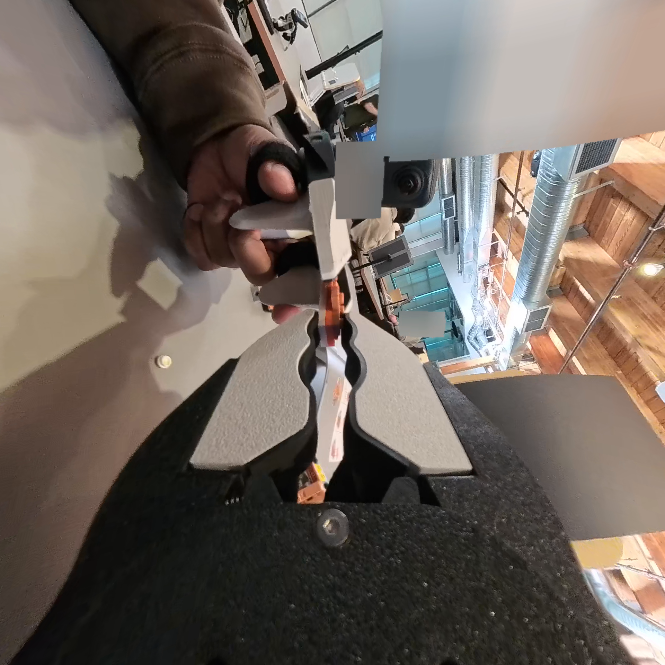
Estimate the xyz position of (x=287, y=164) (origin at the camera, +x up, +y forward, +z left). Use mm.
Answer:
(89, 148, 24)

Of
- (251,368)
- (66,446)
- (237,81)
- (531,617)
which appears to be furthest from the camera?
(237,81)

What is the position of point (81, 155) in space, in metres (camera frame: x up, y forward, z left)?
(0.103, 0.163, 0.146)

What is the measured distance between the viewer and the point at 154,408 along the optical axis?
0.16 metres

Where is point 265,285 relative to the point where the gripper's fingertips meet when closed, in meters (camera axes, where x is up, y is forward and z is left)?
(0.024, 0.048, 0.046)

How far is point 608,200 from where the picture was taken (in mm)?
3158

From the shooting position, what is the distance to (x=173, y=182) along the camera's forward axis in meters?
0.23

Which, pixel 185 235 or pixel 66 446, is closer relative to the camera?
pixel 66 446

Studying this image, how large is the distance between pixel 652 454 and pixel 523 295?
420.1cm

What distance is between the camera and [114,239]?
0.17m

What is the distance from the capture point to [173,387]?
177mm

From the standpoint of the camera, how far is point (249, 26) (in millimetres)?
1293

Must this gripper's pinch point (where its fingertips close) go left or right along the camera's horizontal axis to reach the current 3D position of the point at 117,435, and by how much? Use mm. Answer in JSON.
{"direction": "left", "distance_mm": 107}

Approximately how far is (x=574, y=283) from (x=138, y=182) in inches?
218.91

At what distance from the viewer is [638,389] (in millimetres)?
3594

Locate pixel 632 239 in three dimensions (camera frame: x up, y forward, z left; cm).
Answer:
(99.2, 298.8, -321.8)

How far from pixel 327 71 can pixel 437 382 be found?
8.203 ft

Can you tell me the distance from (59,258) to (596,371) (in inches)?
213.35

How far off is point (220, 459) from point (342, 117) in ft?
16.35

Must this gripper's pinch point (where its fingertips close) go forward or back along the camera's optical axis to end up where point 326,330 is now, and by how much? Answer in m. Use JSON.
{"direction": "back", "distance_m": 0.021}

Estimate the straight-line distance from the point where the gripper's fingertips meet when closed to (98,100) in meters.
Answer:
0.22

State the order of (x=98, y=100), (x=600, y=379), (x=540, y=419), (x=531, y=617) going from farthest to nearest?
(x=600, y=379) → (x=540, y=419) → (x=98, y=100) → (x=531, y=617)

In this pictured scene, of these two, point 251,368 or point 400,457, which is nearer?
point 400,457

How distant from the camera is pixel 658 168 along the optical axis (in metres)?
2.39

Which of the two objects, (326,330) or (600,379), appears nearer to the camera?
(326,330)

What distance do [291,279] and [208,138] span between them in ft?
0.43

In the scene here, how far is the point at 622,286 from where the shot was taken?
125.57 inches
